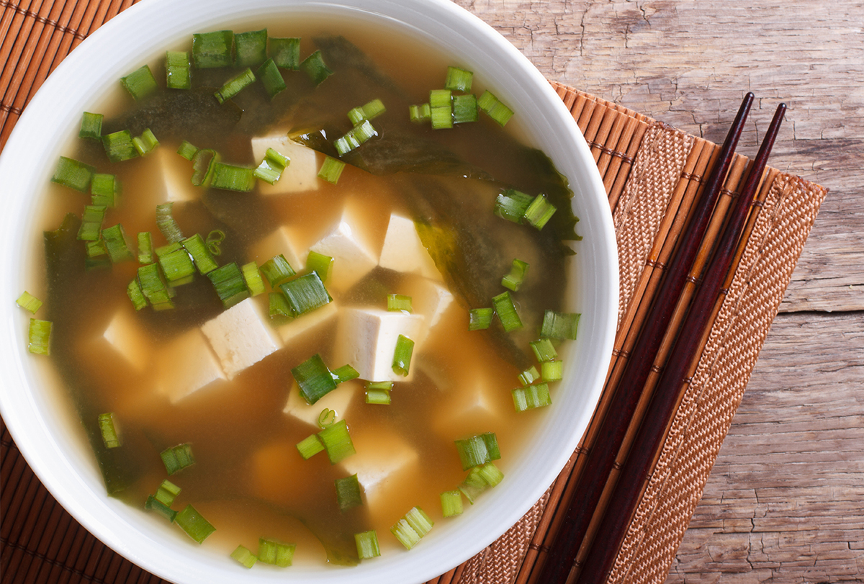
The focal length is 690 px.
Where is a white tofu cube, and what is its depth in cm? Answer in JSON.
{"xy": [384, 471], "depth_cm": 17.5}
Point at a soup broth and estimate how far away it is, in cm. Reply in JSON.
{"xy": [294, 223], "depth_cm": 17.4}
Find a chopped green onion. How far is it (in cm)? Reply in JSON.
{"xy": [314, 379], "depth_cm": 17.2}
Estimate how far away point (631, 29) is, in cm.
20.6
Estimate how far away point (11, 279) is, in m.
0.16
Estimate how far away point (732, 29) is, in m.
0.21
